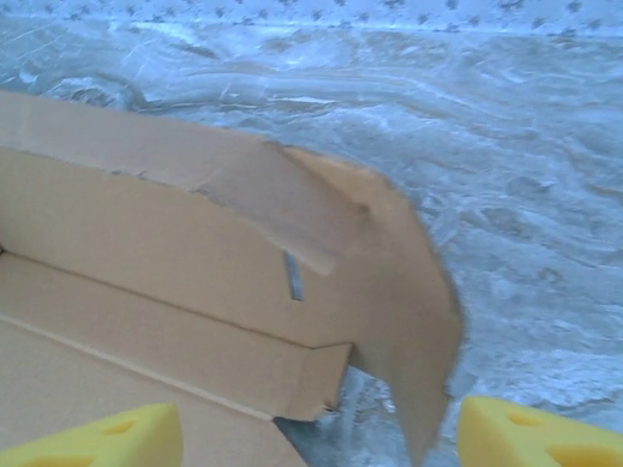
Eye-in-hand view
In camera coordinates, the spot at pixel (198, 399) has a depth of 30.3 centimeters.
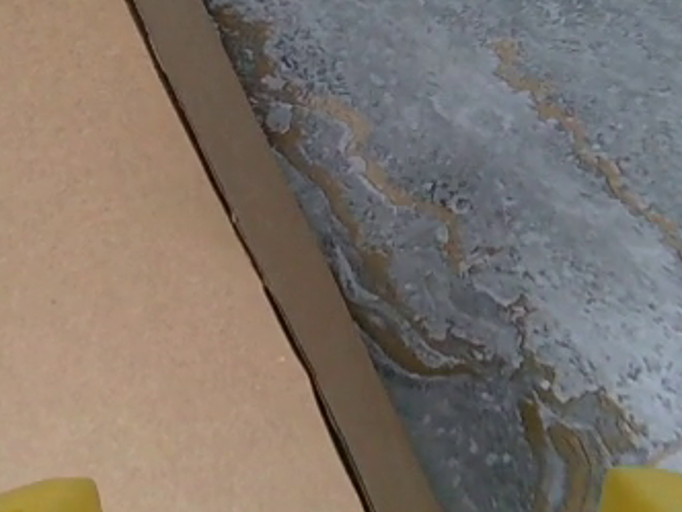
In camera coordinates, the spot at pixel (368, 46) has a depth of 14.8 centimeters.
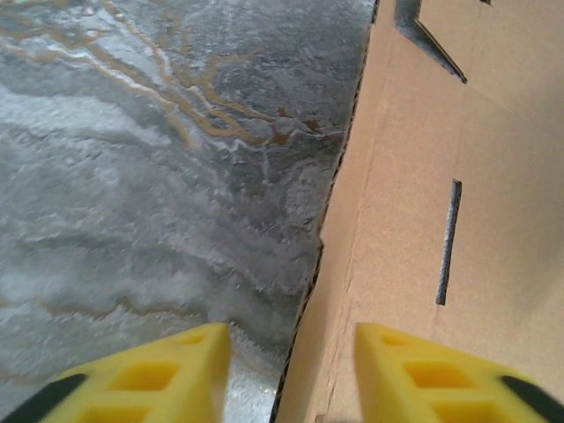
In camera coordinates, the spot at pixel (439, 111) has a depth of 16.2 centimeters.
